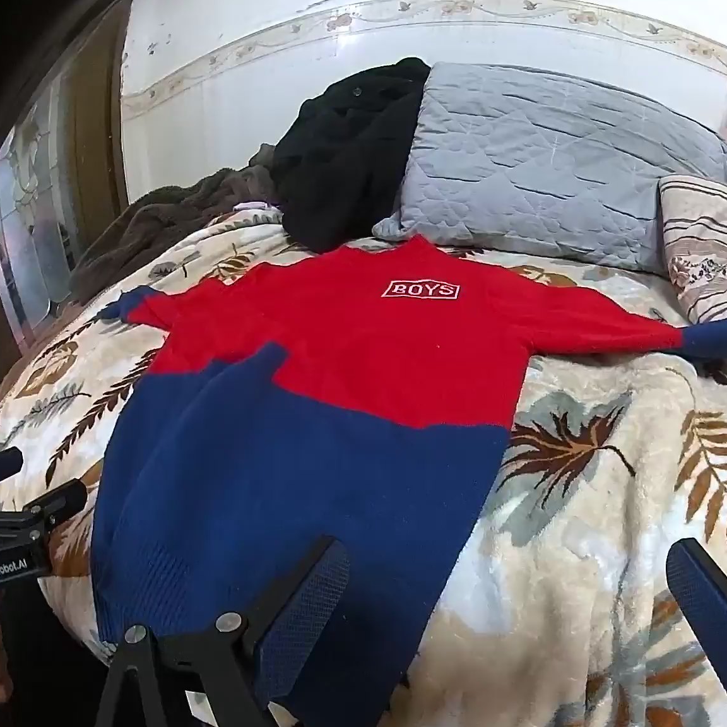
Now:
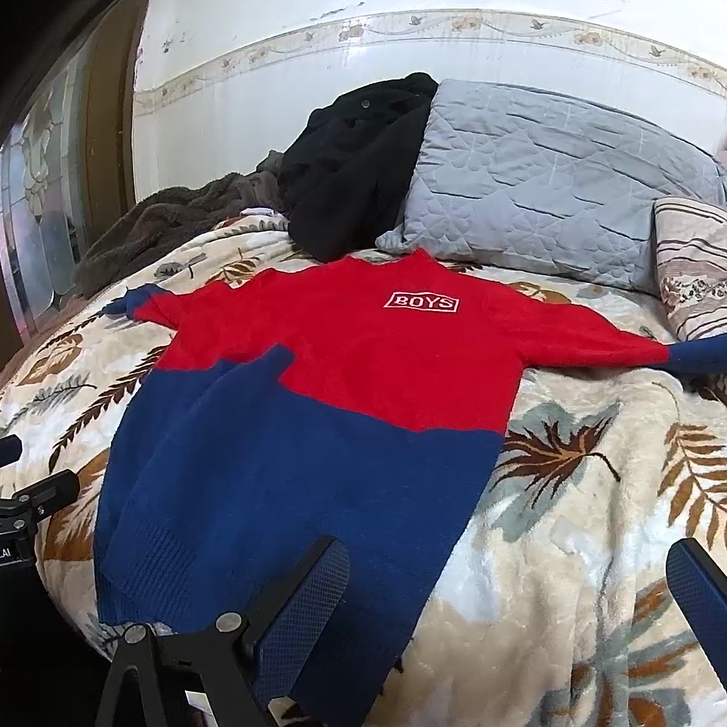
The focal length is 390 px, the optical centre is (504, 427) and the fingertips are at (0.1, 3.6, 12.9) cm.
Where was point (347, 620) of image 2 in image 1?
[349, 632]
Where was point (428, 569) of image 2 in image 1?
[433, 579]
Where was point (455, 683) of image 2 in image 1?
[466, 697]
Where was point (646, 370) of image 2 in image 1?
[658, 355]
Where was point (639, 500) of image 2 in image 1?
[656, 497]
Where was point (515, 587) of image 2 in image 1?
[526, 596]
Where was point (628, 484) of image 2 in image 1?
[644, 479]
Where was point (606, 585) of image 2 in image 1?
[622, 589]
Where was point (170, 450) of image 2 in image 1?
[163, 458]
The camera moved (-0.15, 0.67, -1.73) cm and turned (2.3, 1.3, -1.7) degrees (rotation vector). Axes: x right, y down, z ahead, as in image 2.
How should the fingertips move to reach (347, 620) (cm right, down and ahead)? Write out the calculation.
Same point in image 1: (349, 632)
Lens distortion: too large to triangulate
Estimated depth ≈ 17.4 cm
Right of the camera ≈ -8.2 cm
Down from the camera ≈ 10.2 cm
From the fingertips = (right, down, depth) − fingertips = (-8.2, 10.2, 17.4) − (0.1, 3.6, 12.9) = (-8.3, 6.6, 4.5) cm
Between the fingers? no
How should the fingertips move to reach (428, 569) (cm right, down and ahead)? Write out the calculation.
Same point in image 1: (433, 579)
Lens distortion: small
Corrected for the turn = (433, 579) rotated by (-2.3, -1.3, 1.7) degrees = (418, 596)
Parallax in y = 596 − 569 = 27 px
Pixels from centre = 596 − 427 = 169 px
Depth = (focal length × move down − pixels from centre × move ahead) / parallax = (390 × 0.67 − 169 × (-1.73)) / 27 = (261.3 − (-292.37)) / 27 = 553.67 / 27 = 20.5 cm
Right of the camera ≈ -4.2 cm
Down from the camera ≈ 8.0 cm
From the fingertips = (right, down, depth) − fingertips = (-4.2, 8.0, 20.5) − (0.1, 3.6, 12.9) = (-4.3, 4.4, 7.6) cm
Between the fingers? no
